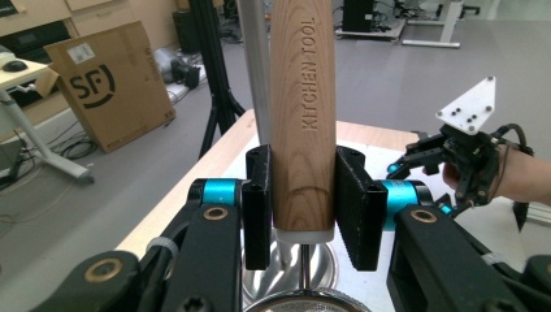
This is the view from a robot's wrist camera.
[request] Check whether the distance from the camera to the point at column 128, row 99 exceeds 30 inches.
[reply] Yep
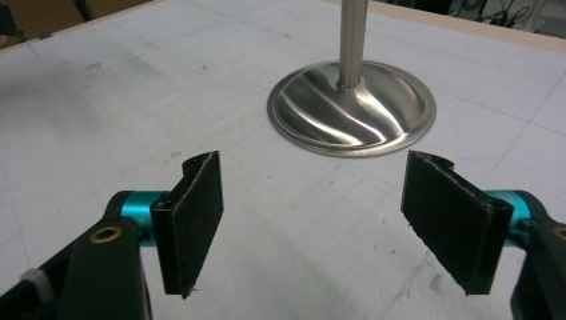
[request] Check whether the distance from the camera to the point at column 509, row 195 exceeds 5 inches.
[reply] Nope
